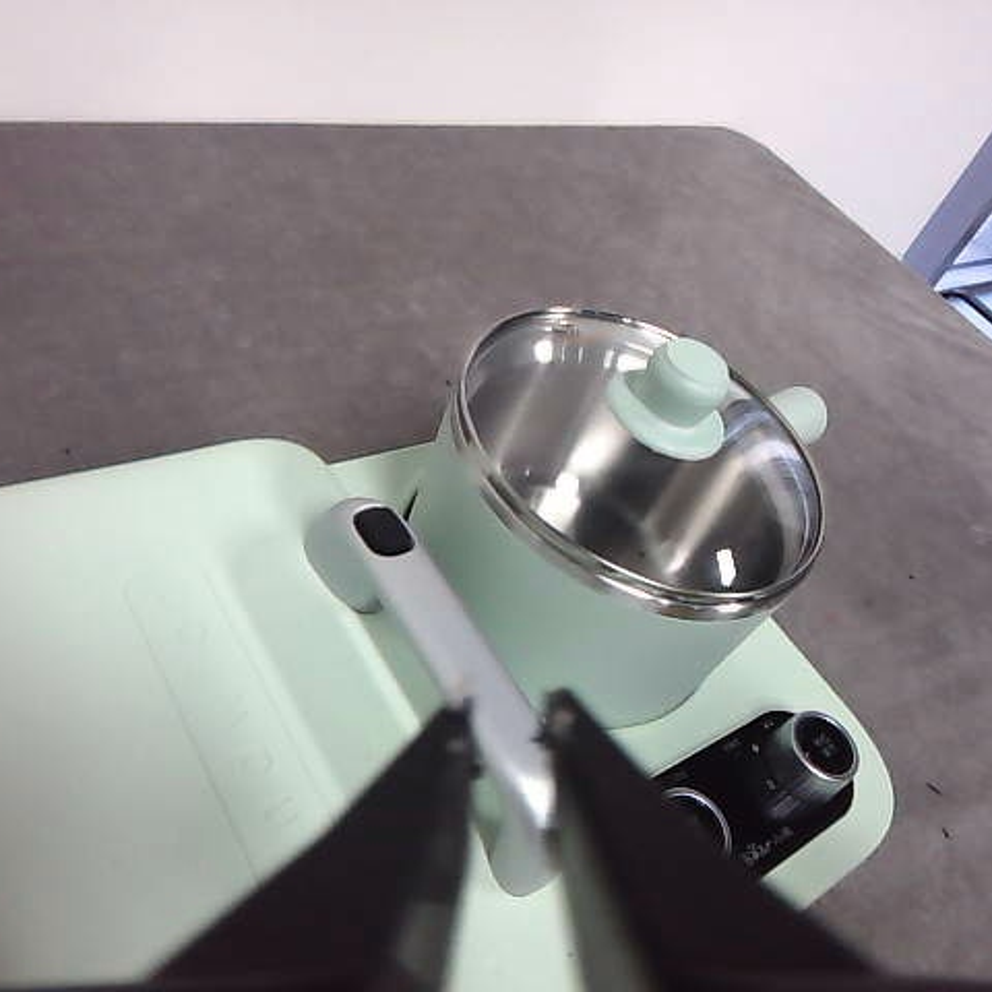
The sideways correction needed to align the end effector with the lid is 41 mm to the right.
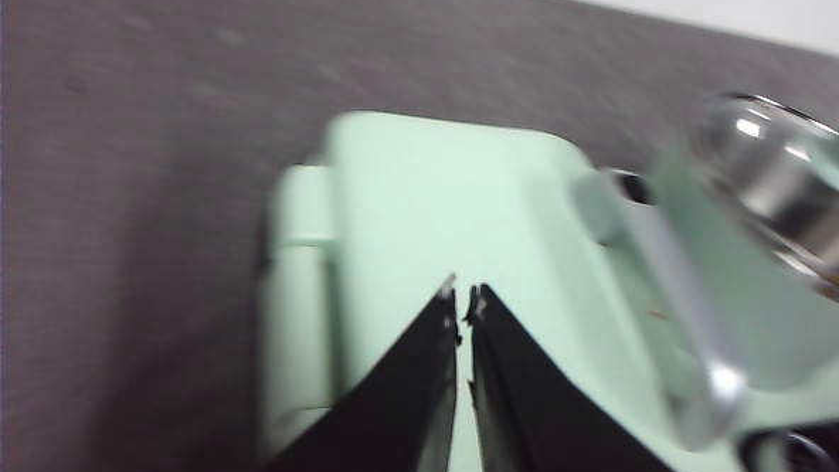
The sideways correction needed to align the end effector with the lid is 182 mm to the right.
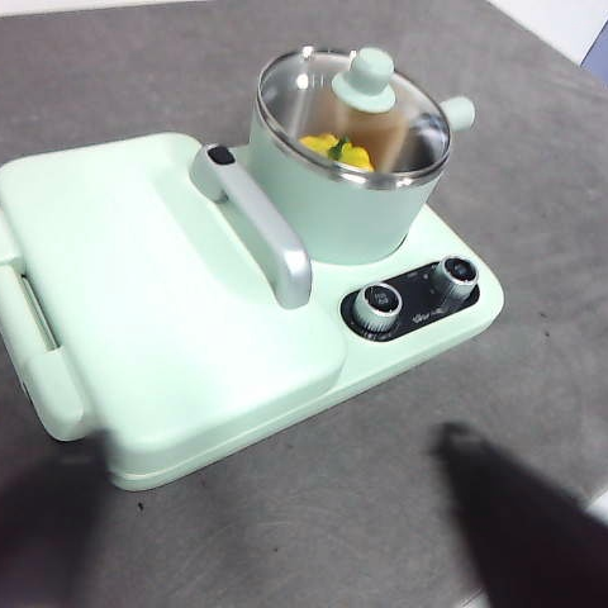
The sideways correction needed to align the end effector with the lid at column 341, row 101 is 47 mm to the right.
